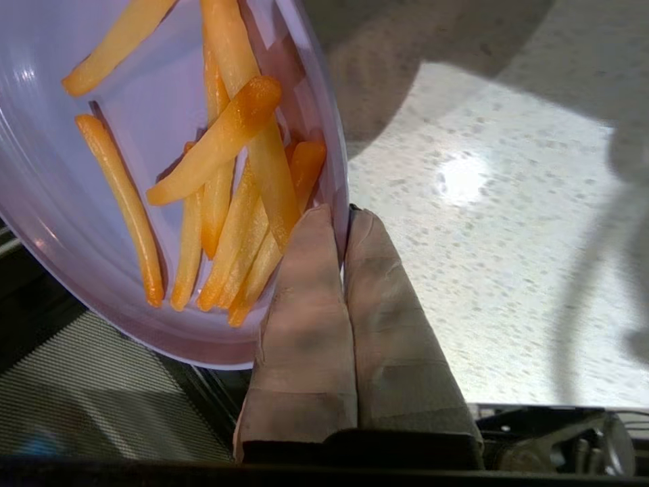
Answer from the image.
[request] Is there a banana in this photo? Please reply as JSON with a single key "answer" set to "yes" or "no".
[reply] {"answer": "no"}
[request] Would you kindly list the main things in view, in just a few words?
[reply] Fries, purple dish, gripper fingers, speckled countertop
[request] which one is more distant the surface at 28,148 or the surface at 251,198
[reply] The surface at 28,148.
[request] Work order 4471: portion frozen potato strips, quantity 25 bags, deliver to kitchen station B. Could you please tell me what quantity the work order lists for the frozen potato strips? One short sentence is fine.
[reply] The work order lists 25 bags.
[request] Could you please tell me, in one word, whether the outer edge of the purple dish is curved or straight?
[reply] Curved
